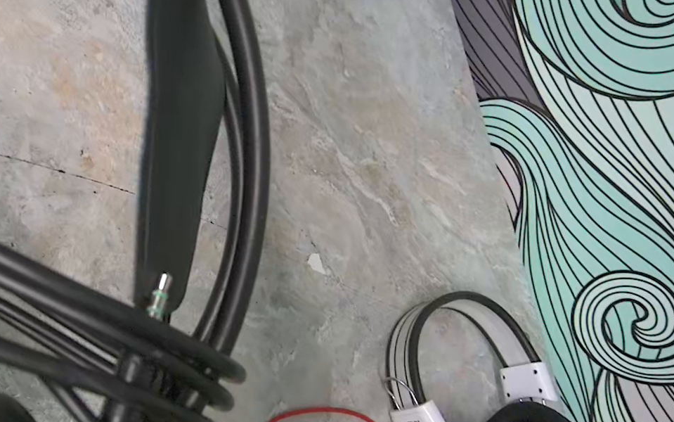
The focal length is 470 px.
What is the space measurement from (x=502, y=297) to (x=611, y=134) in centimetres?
19.1

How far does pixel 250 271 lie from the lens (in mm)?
99

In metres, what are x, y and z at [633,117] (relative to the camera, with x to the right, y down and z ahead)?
(0.285, -0.083, 0.578)

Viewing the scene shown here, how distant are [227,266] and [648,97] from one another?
578mm

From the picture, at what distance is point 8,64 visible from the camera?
0.283m

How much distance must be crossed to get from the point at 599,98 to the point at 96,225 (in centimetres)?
53.2

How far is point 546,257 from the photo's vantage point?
636mm

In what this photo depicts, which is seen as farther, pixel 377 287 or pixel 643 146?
pixel 643 146

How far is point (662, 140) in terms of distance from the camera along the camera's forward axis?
565 millimetres

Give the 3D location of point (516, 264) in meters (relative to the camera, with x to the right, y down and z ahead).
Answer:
(0.199, 0.063, 0.619)

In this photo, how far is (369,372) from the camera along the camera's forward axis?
1.406 ft

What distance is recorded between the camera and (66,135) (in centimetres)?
29.7

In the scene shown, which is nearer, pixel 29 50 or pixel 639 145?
pixel 29 50

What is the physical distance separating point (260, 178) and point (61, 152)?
0.254 m

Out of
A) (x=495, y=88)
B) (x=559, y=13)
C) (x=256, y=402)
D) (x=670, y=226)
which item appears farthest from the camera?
(x=495, y=88)

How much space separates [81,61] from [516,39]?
50.6 cm

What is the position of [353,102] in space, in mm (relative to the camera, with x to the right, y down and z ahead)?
(10, -98, 500)

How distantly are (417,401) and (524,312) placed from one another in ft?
0.829

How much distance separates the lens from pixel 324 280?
41.9 cm

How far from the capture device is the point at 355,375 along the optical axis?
1.370 feet

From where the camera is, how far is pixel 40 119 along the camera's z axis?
0.945ft

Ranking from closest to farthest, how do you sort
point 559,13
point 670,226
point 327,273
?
point 327,273 < point 670,226 < point 559,13

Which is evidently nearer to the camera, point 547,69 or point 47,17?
point 47,17
